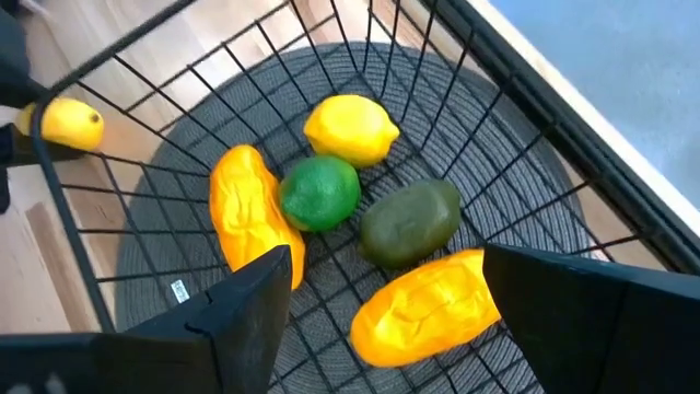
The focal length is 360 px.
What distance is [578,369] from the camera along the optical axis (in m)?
0.07

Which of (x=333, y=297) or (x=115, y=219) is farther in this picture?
(x=115, y=219)

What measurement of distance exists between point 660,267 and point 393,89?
235 mm

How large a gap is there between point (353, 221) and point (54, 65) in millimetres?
353

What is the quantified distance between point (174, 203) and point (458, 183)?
240 mm

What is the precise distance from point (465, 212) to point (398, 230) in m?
0.07

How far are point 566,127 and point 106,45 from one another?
419mm

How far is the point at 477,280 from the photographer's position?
0.21 metres

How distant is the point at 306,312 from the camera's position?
27.1 cm

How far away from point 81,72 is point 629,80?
14.60 inches

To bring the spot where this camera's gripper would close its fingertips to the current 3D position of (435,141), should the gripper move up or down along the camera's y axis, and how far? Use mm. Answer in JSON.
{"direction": "up", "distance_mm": 63}

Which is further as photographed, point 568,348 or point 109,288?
point 109,288

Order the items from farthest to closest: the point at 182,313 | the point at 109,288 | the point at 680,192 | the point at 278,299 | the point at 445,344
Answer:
the point at 109,288 > the point at 680,192 > the point at 445,344 > the point at 278,299 > the point at 182,313

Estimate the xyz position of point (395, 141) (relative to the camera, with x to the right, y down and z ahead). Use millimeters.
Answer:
(31, -46, 290)

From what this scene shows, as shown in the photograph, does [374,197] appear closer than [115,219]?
Yes

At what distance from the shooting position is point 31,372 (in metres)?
0.03

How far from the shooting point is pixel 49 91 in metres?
0.19

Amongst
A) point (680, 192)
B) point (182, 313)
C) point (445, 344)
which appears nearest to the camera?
point (182, 313)

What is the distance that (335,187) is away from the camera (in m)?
0.24

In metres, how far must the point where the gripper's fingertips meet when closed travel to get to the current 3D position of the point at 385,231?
0.12

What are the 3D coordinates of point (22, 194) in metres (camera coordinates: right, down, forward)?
(-0.316, -0.003, 0.332)

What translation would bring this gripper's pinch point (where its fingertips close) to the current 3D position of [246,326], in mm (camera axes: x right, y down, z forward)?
(-33, 7, -38)

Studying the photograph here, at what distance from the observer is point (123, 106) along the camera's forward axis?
0.34 meters

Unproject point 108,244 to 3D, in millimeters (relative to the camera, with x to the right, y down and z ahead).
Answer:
(-218, 41, 309)

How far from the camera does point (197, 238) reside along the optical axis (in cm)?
29.7

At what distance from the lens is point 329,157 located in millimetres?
253

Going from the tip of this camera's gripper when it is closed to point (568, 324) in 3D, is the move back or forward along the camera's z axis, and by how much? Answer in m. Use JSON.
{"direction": "back", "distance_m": 0.038}
